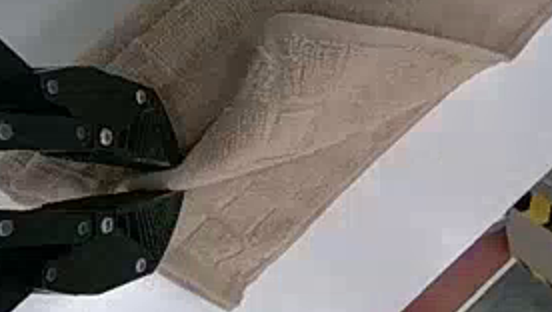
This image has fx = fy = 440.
**Is the point at (489, 75) less than 0.15 m away from where the picture was taken? True or false?**
False.

**What's the distance from my viewpoint to the point at (523, 297)? Tell me briefly.**
The point at (523, 297) sits about 3.203 m away.

**What's the camera depth reading for the point at (157, 61)? Tell me briefly.**
Somewhere near 0.232 m.

**distance from camera to the point at (253, 143)? Tell me briefly.**
Approximately 0.239 m.

**Report the point-to-point distance between the point at (345, 109) and the point at (269, 51). Tell me briefly.**
About 0.057 m.

**Estimate depth: the point at (345, 109). Tell me briefly.**
I'd estimate 0.257 m.

**Would you say the point at (231, 159) lies more than 0.33 m from where the camera is? True or false?**
False.

